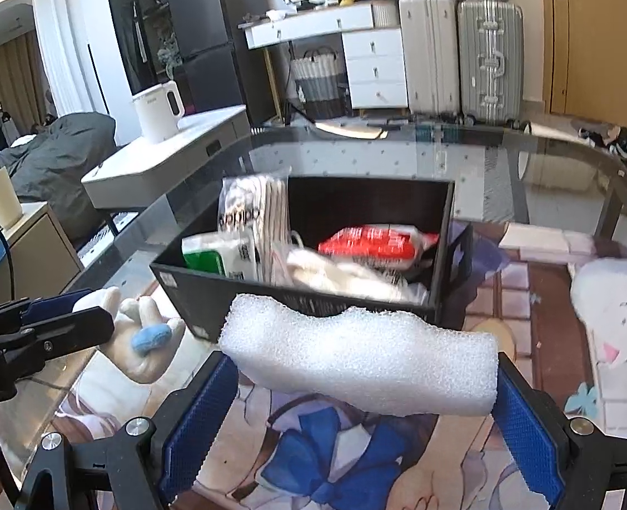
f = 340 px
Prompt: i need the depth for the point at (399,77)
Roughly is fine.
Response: 1.69 meters or so.

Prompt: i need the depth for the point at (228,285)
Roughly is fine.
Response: 0.18 meters or so.

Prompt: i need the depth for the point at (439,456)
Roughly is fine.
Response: 0.15 meters or so.

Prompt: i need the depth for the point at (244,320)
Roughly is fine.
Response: 0.11 meters or so.

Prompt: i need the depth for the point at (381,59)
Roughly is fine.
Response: 1.67 meters or so.

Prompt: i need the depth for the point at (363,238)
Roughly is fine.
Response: 0.21 meters or so.

